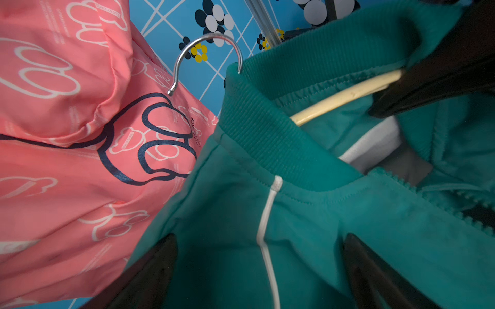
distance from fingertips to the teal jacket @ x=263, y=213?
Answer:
My estimate: 18 mm.
